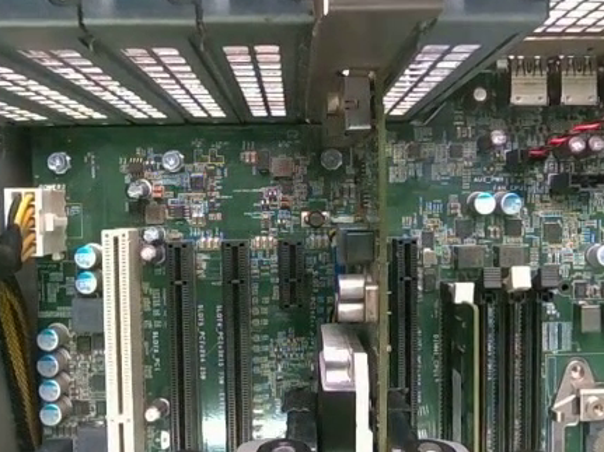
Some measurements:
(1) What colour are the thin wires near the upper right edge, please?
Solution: Red
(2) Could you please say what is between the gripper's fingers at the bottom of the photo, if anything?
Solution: An upright circuit card
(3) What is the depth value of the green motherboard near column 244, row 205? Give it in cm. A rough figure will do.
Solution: around 20 centimetres
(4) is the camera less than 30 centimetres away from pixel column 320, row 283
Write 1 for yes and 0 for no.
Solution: 1
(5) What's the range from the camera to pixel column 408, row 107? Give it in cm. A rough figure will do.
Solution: around 18 centimetres
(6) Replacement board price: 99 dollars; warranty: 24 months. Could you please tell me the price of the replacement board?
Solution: 99 dollars
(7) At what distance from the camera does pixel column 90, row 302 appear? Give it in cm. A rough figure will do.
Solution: around 20 centimetres
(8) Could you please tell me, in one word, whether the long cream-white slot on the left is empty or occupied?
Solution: Empty
